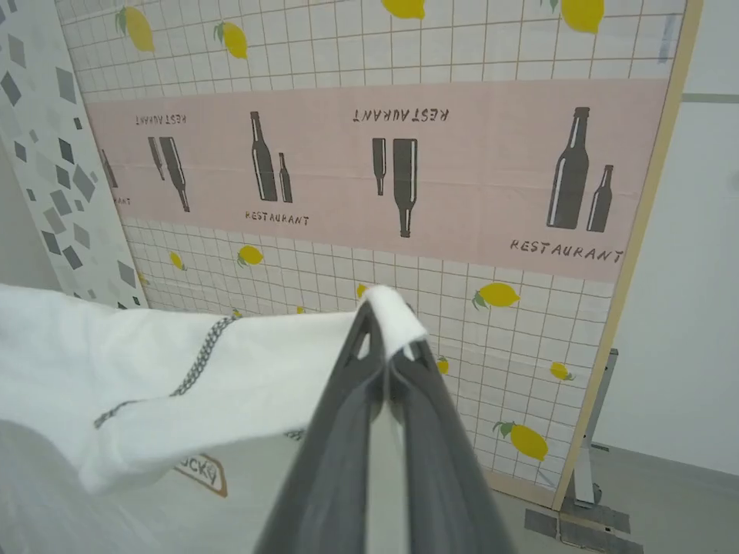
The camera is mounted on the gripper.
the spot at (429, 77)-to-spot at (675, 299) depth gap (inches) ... 5.6
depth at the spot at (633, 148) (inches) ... 21.2
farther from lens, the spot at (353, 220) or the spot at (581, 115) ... spot at (353, 220)
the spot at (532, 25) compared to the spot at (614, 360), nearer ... spot at (532, 25)
